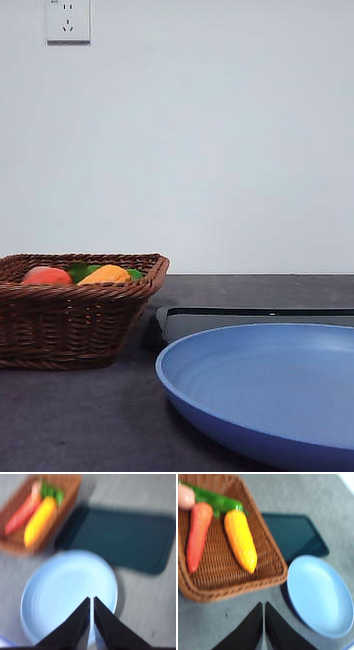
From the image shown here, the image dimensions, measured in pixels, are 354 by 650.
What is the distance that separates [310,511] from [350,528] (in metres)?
0.210

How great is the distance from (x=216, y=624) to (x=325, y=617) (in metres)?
0.256

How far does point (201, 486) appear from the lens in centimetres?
42.5

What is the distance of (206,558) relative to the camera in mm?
340

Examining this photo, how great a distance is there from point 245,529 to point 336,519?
49.9 cm

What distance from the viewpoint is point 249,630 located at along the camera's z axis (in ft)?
0.274

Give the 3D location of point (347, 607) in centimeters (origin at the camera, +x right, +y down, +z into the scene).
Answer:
(20.7, 11.4, 45.5)

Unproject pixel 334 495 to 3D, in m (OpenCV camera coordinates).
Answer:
(0.328, -0.317, 0.864)

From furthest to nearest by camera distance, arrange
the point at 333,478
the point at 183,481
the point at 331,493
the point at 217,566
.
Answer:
1. the point at 333,478
2. the point at 331,493
3. the point at 183,481
4. the point at 217,566

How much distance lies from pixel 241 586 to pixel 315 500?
1.932 feet

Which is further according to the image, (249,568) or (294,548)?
(294,548)

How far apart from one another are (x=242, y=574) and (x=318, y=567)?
0.234 m

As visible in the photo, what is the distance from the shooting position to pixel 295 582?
43.0 cm

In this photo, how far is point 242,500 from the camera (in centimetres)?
43.4

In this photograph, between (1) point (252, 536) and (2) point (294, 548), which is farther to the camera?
(2) point (294, 548)

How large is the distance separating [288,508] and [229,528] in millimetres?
305

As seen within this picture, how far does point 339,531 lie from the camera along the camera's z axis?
0.690 meters

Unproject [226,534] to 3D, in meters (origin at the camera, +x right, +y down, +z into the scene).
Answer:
(-0.087, -0.060, 0.396)

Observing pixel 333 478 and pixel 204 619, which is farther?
pixel 333 478

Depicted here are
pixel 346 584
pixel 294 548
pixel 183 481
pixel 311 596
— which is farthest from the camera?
pixel 346 584

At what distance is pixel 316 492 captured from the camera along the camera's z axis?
30.71 inches

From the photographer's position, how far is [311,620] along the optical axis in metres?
0.393

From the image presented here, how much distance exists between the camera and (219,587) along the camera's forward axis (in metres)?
0.325
